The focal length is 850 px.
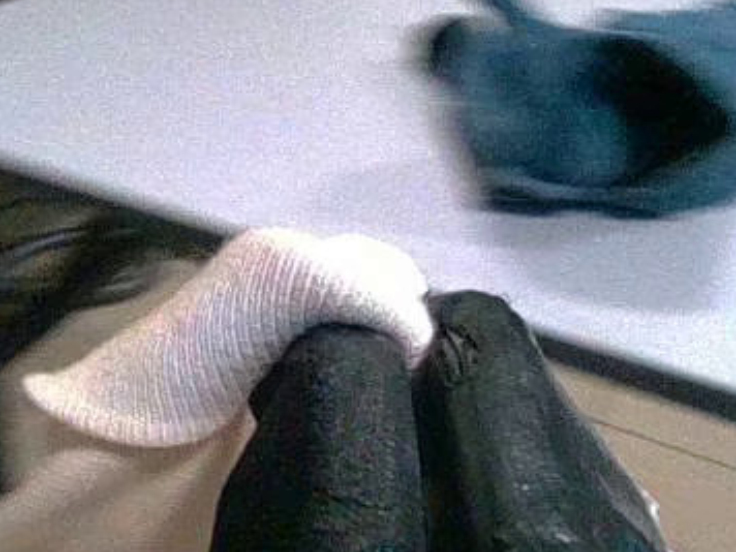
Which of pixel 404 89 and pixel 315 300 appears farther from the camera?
pixel 404 89

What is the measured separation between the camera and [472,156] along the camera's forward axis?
1.462 ft

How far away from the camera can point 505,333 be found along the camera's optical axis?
0.276 ft

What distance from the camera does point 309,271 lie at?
8.3 cm

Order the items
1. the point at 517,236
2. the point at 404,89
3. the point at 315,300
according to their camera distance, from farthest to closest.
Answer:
1. the point at 404,89
2. the point at 517,236
3. the point at 315,300

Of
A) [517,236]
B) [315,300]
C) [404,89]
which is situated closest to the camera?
[315,300]

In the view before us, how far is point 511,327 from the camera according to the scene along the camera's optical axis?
86 mm

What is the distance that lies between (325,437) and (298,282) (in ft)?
0.068

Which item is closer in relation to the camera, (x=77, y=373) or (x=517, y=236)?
(x=77, y=373)

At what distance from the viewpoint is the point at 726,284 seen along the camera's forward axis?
363 mm

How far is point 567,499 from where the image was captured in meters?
0.062

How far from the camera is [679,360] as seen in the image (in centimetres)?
31.8

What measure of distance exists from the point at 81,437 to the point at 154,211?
30.0 cm

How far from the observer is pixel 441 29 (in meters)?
0.540

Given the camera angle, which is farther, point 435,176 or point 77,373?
point 435,176

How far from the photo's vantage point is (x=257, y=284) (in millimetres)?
85

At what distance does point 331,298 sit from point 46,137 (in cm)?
40.5

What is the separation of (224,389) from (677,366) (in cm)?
26.3

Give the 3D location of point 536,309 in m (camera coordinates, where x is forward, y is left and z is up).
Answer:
(0.337, -0.067, -0.013)

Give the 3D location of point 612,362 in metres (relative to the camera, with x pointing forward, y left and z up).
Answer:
(0.321, -0.092, -0.033)

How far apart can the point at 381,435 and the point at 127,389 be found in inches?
1.44

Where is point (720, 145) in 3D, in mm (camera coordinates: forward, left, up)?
(369, -153, 57)
